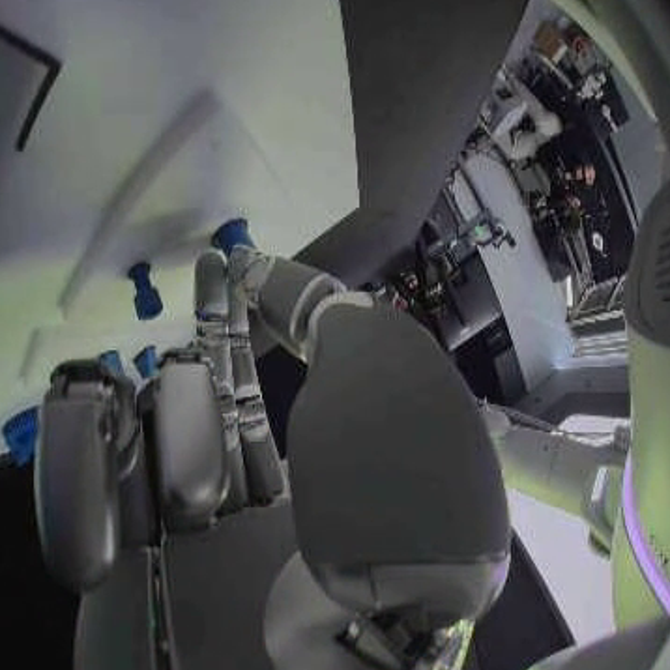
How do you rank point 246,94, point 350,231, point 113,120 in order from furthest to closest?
point 350,231 > point 246,94 > point 113,120

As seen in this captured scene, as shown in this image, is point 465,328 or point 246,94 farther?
point 465,328

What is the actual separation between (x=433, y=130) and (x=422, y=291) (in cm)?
43.6

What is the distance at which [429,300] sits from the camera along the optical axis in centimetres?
59.0

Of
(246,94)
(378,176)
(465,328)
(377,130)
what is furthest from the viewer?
(465,328)

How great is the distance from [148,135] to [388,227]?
31.5cm

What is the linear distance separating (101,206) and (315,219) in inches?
5.96

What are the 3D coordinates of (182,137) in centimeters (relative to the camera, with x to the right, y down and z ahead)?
(-5.0, -5.6, 6.7)

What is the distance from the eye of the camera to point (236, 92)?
0.228 feet

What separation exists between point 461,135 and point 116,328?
0.318 metres

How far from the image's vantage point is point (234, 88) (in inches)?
2.67

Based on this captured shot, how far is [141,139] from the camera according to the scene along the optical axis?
0.186ft

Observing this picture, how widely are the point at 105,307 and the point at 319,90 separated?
0.137 metres

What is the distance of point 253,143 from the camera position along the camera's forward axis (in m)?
0.092

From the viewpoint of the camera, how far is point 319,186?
6.15 inches

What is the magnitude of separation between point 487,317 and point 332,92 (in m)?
1.656

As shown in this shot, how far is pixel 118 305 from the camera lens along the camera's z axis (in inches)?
4.12

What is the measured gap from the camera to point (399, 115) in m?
0.141

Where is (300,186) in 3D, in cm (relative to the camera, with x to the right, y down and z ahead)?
(-1.9, -7.2, 14.3)

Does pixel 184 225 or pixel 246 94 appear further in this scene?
pixel 184 225

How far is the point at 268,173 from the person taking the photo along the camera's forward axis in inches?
4.49

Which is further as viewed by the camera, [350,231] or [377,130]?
[350,231]

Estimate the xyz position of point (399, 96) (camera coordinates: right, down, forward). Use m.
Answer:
(0.042, -0.112, 0.125)
